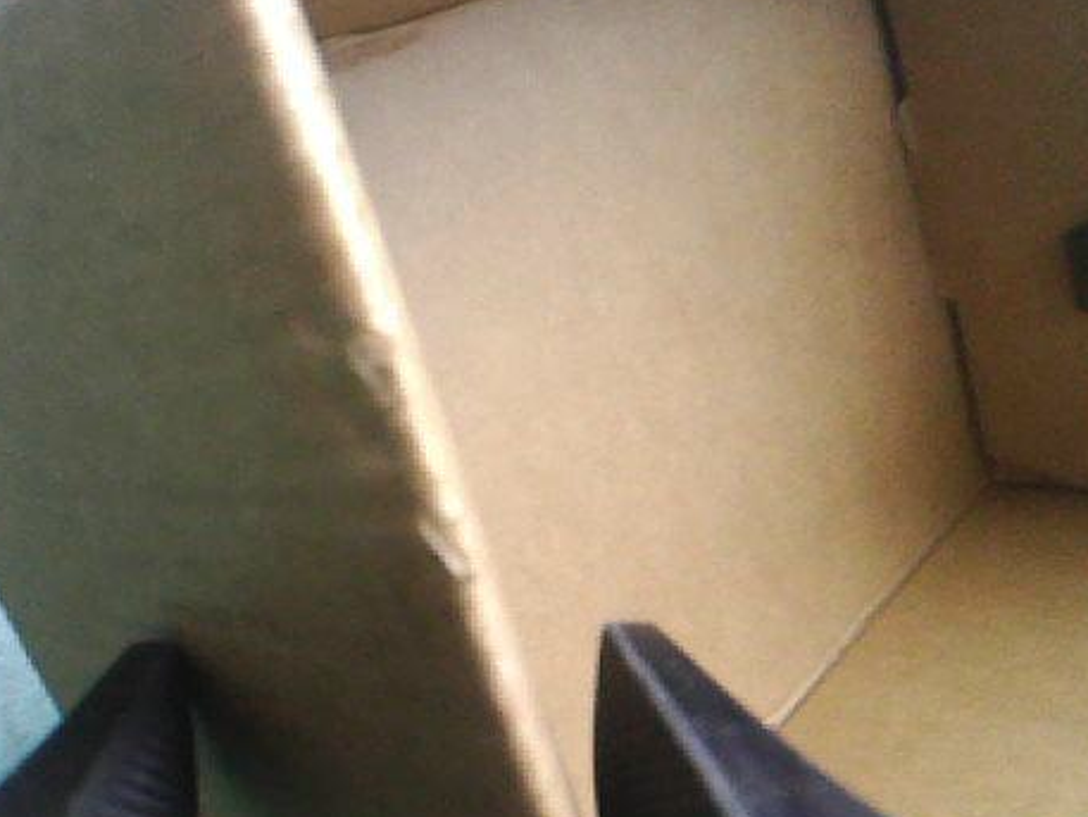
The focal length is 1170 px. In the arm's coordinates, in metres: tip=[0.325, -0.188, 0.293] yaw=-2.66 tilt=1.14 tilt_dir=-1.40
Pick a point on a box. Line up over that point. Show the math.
Box: pixel (236, 253)
Where the gripper would land: (265, 807)
Gap right in the picture ≈ -0.037 m
Gap up in the picture ≈ 0.015 m
Picture right, in the arm's axes = (cos(yaw), sin(yaw)) = (cos(-2.66), sin(-2.66)) = (-0.886, -0.463)
Picture up, in the arm's axes = (-sin(yaw), cos(yaw)) = (0.463, -0.886)
Move = gap right × picture right + gap up × picture up = -0.037 × (-0.886, -0.463) + 0.015 × (0.463, -0.886) = (0.040, 0.004) m
Goal = tip + move = (0.325, -0.188) + (0.040, 0.004) = (0.365, -0.184) m
Length of the move = √(0.040² + 0.004²) = 0.040 m
Lined up before the move (within 0.02 m)? 0.040 ≥ 0.02, so no
